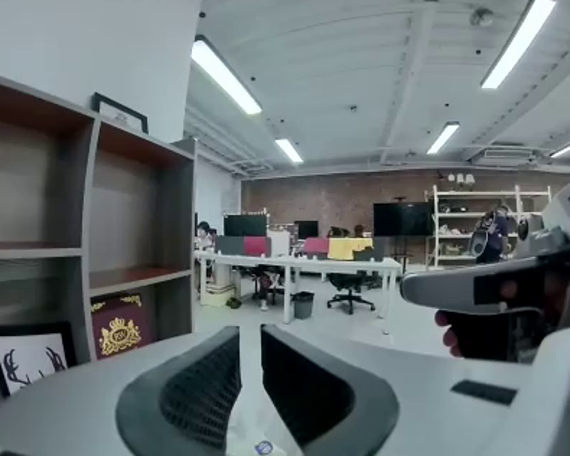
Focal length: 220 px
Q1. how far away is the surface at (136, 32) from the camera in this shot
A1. It's 14.6 in away.

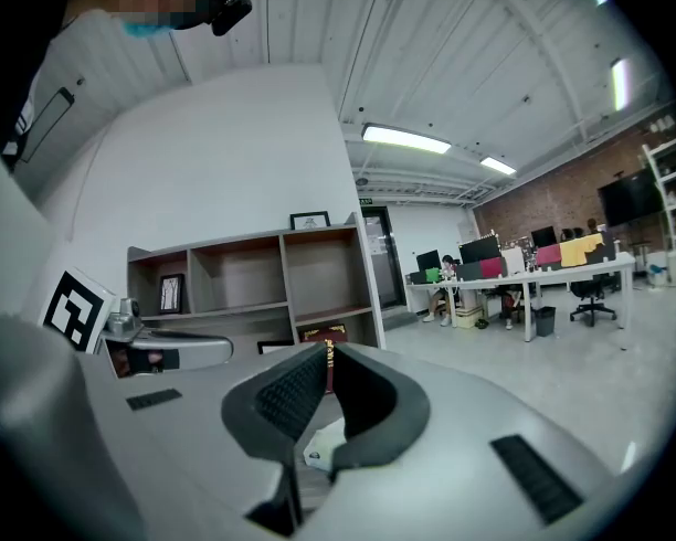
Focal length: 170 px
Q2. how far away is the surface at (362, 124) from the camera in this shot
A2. It's 64.0 in away.

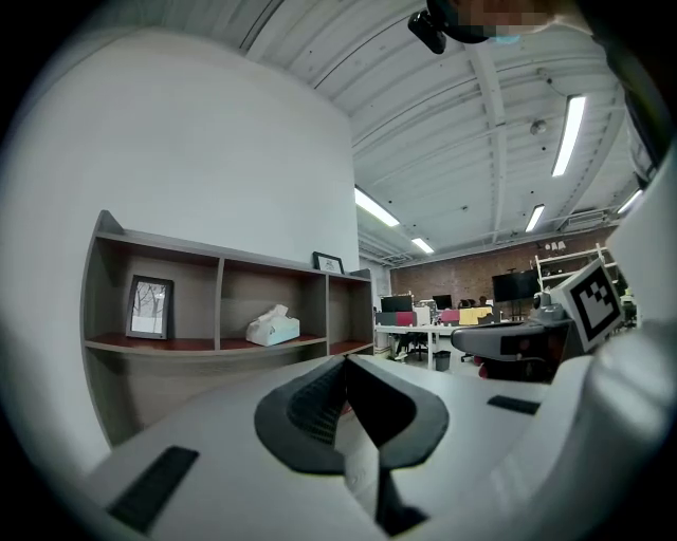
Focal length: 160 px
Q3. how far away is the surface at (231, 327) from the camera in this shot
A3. It's 15.6 in away.

